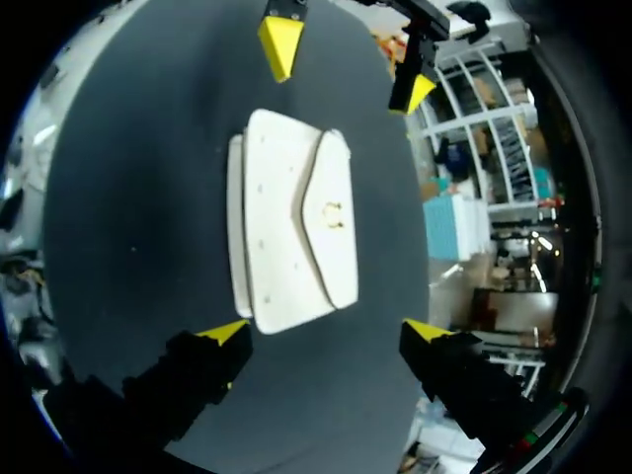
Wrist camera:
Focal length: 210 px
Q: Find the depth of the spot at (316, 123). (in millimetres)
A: 274 millimetres
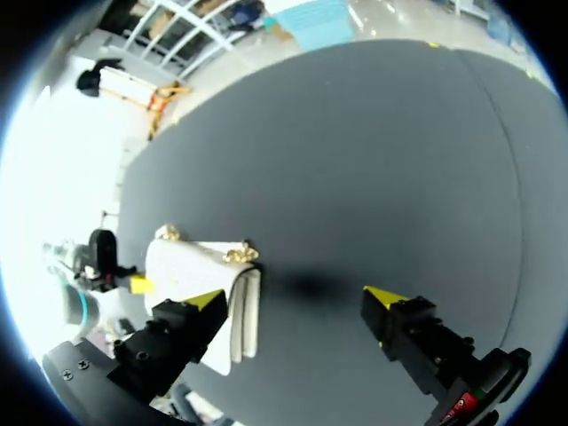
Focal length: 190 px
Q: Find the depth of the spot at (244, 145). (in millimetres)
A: 243 millimetres
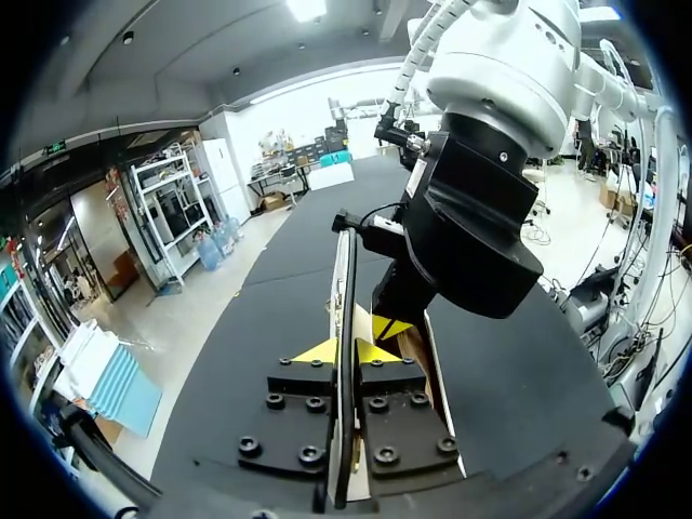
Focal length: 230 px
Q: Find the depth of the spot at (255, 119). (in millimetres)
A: 4537 millimetres
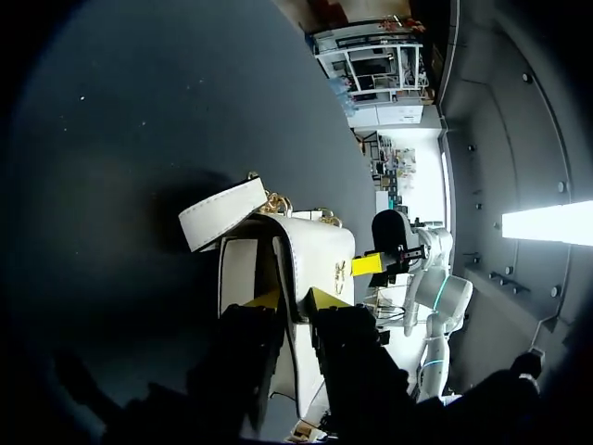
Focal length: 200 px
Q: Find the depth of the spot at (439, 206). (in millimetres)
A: 4438 millimetres
